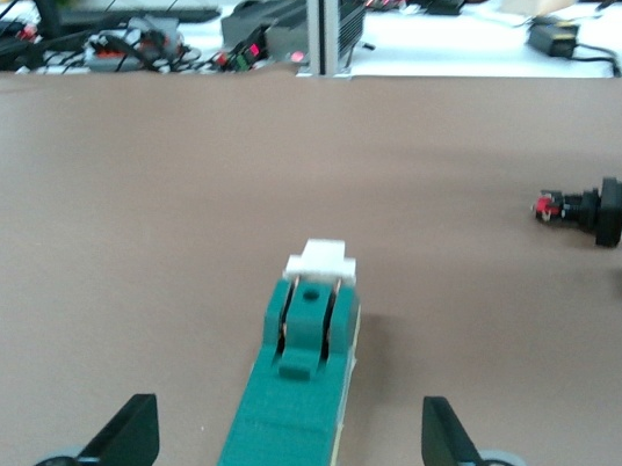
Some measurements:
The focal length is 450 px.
The z-distance from the camera to the load switch at column 290, row 409 is 19.1 cm.
distance from the load switch at column 290, row 409 to point column 116, row 226 is roughly 24.9 cm
In this image, the depth of point column 207, row 322 is roughly 27.9 cm.
Point column 124, row 424 has a depth from the camera of 12.7 cm.
Looking at point column 558, row 308 and point column 351, row 390, the one further back is point column 558, row 308.
The picture puts point column 609, row 379 at a depth of 23.3 cm.
The camera is separated from point column 91, row 334 by 27.4 cm.
The camera depth at point column 116, row 226 is 37.2 cm.
